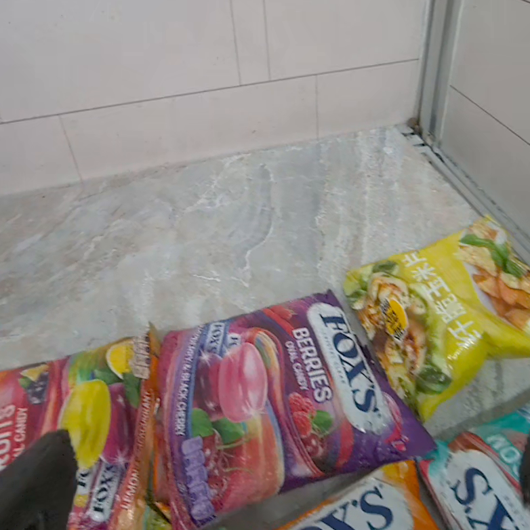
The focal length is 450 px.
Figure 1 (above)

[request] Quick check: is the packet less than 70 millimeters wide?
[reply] Nope
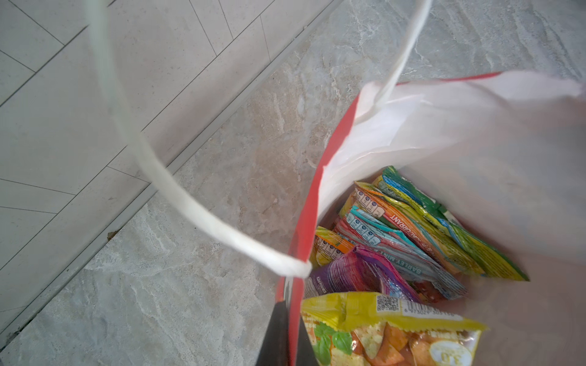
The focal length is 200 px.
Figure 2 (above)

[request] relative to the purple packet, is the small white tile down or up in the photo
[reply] Up
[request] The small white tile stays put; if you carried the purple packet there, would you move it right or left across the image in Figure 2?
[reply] Left
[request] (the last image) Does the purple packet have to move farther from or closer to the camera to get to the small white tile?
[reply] Farther
